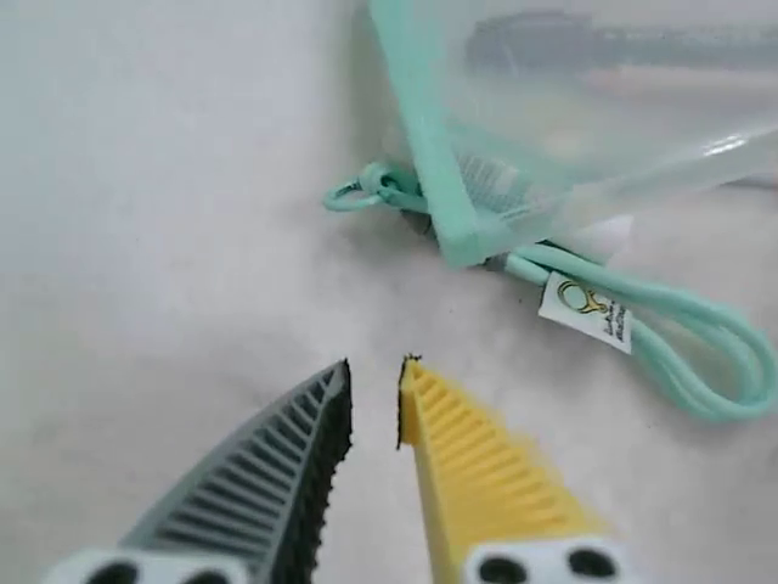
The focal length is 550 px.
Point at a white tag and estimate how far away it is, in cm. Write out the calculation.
Location: (585, 314)
Opposite edges: (543, 292), (630, 329)
Apparent size = sqrt((630 - 543)^2 + (329 - 292)^2) = 95 px
Physical size: about 3.1 cm
Depth = focal length * physical size / apparent size = 550 * 3.1 / 95 = 17.9 cm
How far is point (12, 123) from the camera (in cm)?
22.2
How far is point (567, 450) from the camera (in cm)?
18.6
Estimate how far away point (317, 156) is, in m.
0.205
